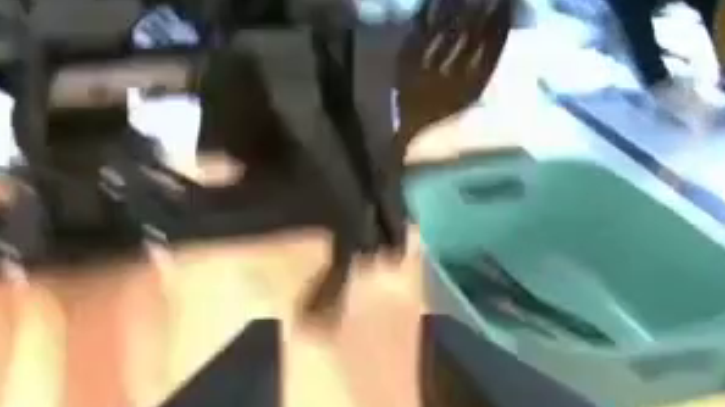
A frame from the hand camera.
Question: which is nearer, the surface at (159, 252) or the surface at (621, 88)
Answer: The surface at (159, 252).

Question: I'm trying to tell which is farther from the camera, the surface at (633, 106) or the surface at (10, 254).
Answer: The surface at (633, 106).

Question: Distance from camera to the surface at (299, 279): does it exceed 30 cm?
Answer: Yep.

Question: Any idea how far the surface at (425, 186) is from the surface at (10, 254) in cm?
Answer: Roughly 30 cm.

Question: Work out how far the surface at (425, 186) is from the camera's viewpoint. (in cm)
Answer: Roughly 54 cm.

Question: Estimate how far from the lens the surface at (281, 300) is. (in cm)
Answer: Roughly 54 cm.

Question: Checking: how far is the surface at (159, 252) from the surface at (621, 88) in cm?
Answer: Roughly 313 cm.

